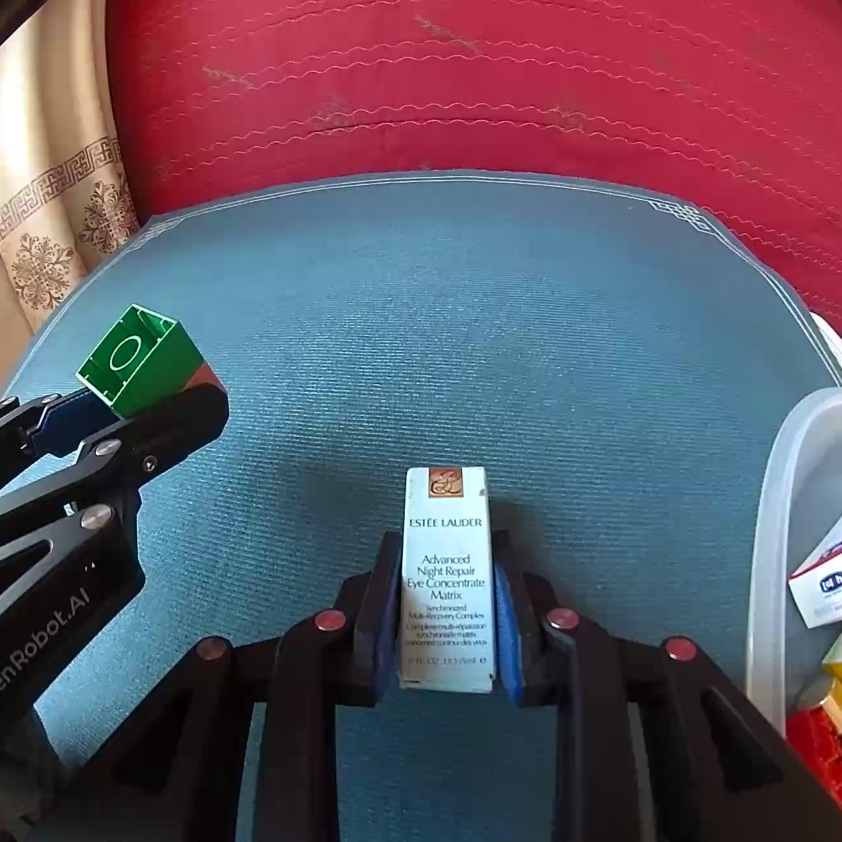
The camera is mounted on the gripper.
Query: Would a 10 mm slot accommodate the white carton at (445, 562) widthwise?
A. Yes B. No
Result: B. No
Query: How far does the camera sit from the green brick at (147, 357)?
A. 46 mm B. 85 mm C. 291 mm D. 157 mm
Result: B. 85 mm
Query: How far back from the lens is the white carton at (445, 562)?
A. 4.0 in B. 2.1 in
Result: A. 4.0 in
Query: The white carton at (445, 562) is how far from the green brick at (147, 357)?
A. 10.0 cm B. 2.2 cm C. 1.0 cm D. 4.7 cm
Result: A. 10.0 cm
